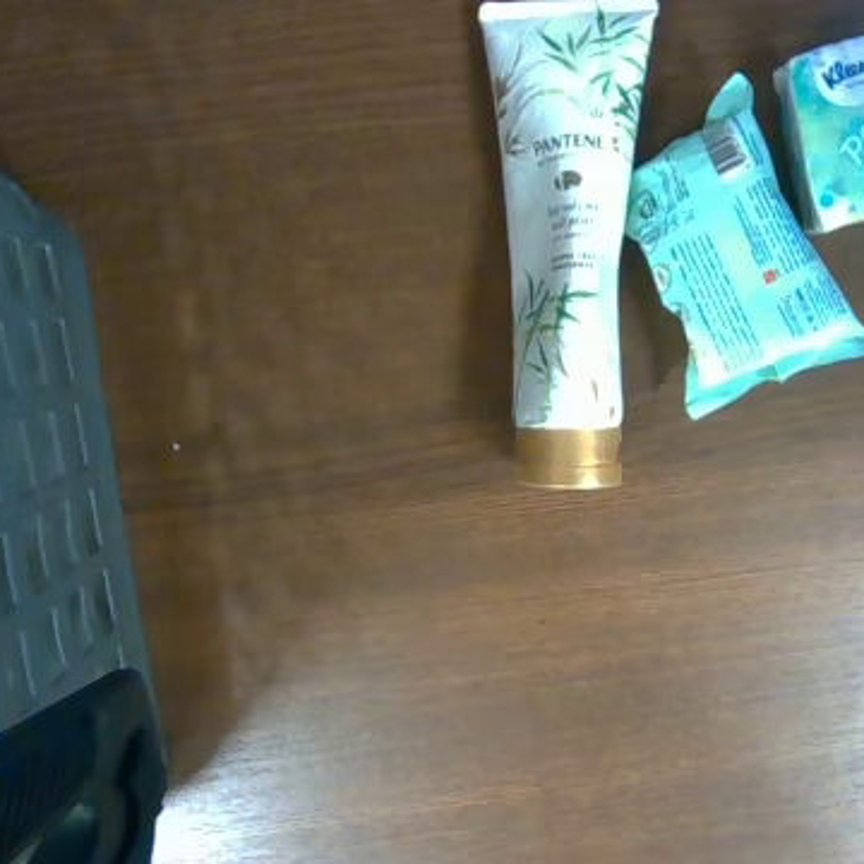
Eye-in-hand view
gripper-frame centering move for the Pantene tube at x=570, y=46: 1.0 centimeters right and 7.4 centimeters up
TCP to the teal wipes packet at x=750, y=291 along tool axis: 25.0 centimeters
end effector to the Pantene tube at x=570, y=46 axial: 29.6 centimeters
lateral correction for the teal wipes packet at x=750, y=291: 8.6 centimeters right
